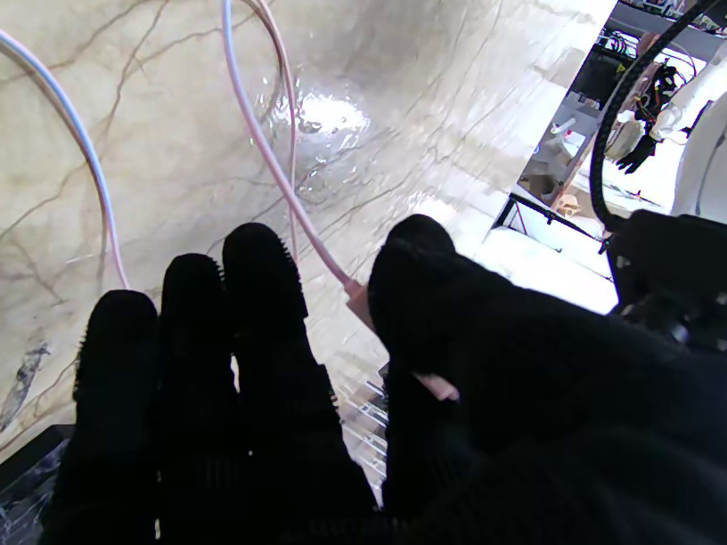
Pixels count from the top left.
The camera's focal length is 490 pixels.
1. Would you say the point at (64, 26) sits under 8 cm away from the camera? Answer yes or no.
no
2. how far away is the point at (499, 128) from the camera in this shot
Answer in cm. No need to be exact.
58 cm
3. What's the straight distance from the point at (34, 211) over to the point at (517, 342) in cm? No need to be exact.
15 cm
